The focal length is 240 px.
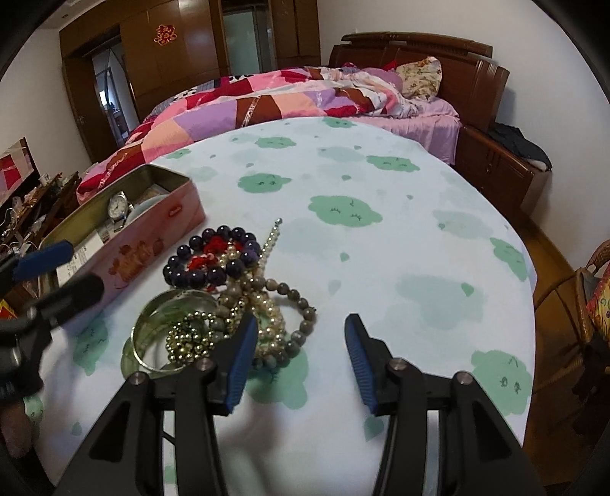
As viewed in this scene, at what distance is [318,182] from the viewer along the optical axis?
253 millimetres

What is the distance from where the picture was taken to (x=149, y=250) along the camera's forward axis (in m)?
0.188

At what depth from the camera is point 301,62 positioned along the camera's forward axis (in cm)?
239.8

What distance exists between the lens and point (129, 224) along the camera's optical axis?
0.527 ft

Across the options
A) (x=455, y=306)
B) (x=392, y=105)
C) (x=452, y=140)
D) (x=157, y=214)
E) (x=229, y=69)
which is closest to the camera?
(x=455, y=306)

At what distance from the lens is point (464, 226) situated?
0.185 meters

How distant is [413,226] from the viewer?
0.636 feet

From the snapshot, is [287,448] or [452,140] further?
[452,140]

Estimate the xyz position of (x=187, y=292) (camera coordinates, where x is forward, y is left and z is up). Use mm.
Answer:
(147, 77, -22)

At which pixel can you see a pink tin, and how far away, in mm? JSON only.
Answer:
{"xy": [153, 237], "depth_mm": 186}

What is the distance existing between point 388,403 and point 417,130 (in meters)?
1.231

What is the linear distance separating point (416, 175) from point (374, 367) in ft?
0.832

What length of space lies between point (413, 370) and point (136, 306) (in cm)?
20.2

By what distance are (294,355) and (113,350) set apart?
0.147 m

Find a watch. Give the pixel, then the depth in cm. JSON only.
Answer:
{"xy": [117, 208], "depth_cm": 23.8}

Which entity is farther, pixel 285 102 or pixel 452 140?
pixel 452 140

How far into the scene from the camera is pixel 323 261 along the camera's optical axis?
0.179 metres

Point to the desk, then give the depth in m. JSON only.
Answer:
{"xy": [381, 248], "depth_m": 0.181}

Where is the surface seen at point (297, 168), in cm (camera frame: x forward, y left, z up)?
(28.0, 0.0, 11.7)

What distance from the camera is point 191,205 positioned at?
21.1 centimetres
